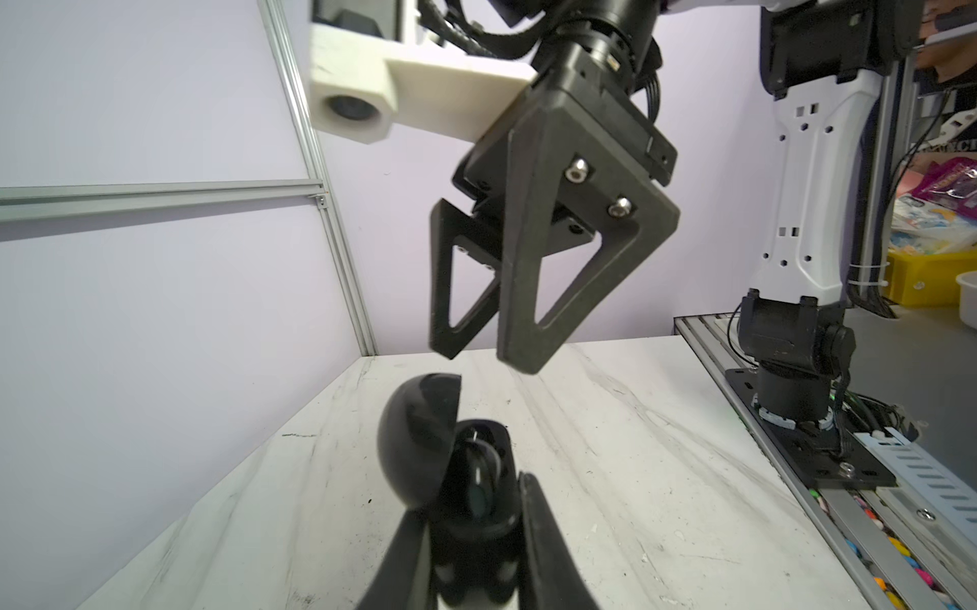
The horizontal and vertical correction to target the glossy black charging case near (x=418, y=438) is 0.6 inches left and 0.9 inches up.
